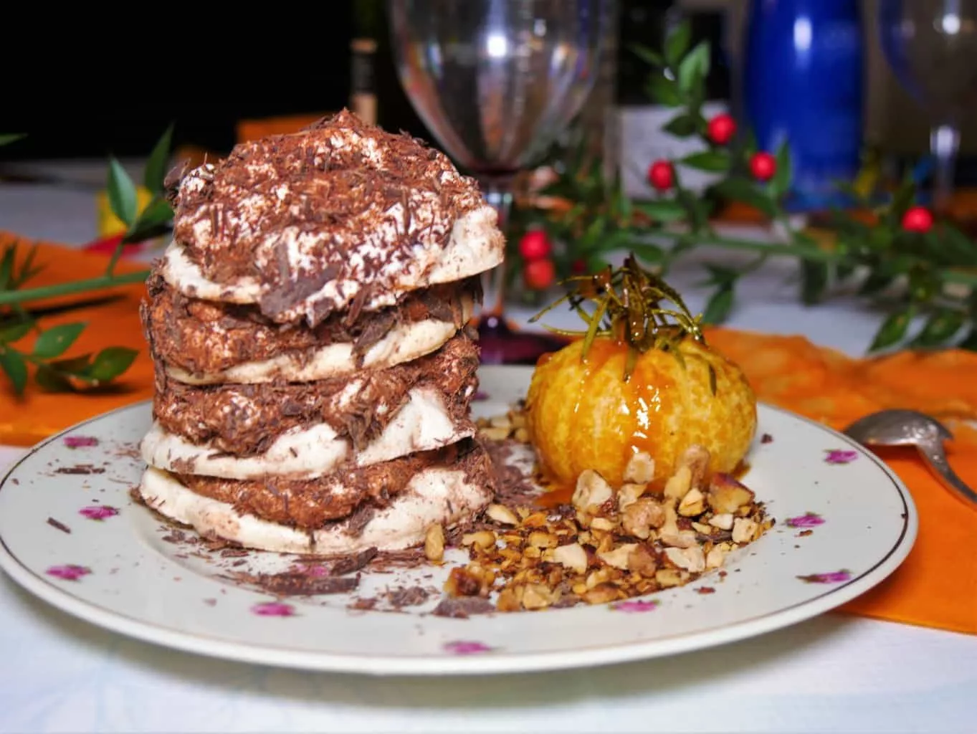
Give me the range from the camera to the layered meringue dessert at (319, 342). (in m) Round it. Leave out the unit. 0.45
Estimate the true distance between the glazed orange fruit at (637, 409) and the crushed nut pile at (603, 537). (in m) Round it. Leave out the unit. 0.05
What is the Euclidean distance between the layered meringue dessert at (319, 342) and the rosemary sprig garnish at (629, 312)? (in m) Round it. Leave out the unit. 0.10
What is the depth value of the glazed orange fruit at (637, 409)? (in m) Round it. Leave out the unit. 0.50
Please give distance of point (167, 425) from point (940, 253). (in m) Round it. Leave out the unit. 0.32
